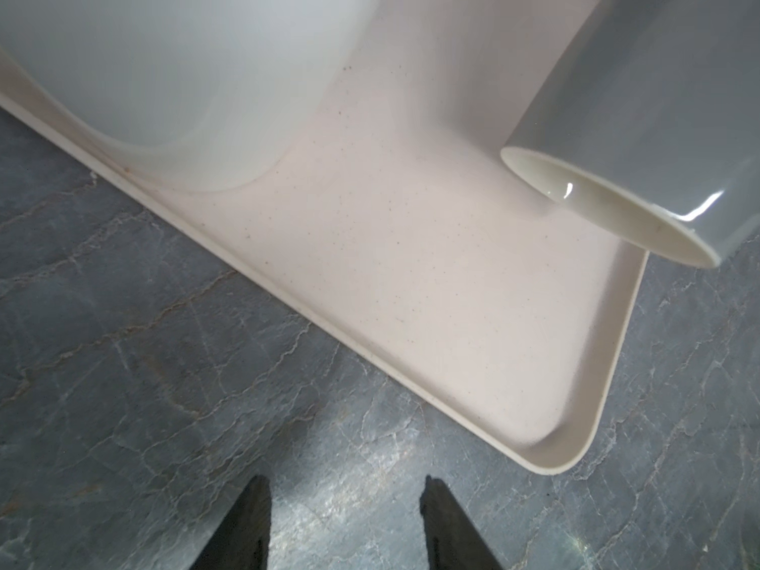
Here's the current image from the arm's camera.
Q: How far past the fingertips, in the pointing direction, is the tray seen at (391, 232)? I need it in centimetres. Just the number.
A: 7.9
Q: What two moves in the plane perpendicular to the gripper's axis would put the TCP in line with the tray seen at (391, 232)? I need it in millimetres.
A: right: 19, up: 46
